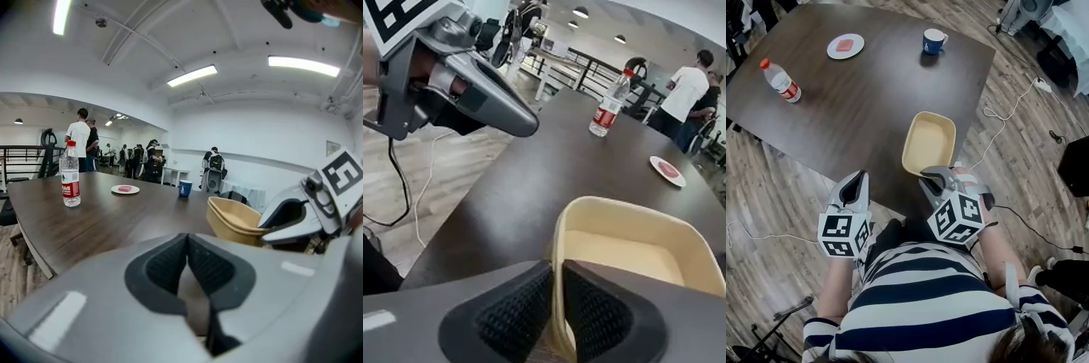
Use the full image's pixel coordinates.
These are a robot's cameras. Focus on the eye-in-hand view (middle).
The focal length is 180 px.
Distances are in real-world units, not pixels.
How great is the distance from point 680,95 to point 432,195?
8.610ft

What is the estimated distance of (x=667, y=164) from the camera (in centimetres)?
60.2

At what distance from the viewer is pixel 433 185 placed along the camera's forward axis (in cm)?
124.1

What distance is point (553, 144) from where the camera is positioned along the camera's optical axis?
17.12 inches

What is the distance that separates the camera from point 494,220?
0.785 ft

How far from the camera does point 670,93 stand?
5.739 feet

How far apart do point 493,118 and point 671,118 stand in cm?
239.8

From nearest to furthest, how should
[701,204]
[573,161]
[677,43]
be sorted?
[573,161] < [701,204] < [677,43]

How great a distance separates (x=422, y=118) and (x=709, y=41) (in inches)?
142.06

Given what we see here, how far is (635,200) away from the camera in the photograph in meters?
0.379

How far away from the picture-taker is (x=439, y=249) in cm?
18.7

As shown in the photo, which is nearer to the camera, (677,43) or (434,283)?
(434,283)

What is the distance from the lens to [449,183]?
1307 millimetres

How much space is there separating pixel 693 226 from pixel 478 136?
1882mm

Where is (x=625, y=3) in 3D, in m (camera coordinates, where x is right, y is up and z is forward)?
(1.306, 2.971, 2.022)

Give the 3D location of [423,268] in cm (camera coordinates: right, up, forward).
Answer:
(-12.7, -9.3, 16.6)

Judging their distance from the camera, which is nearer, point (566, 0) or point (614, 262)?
point (614, 262)
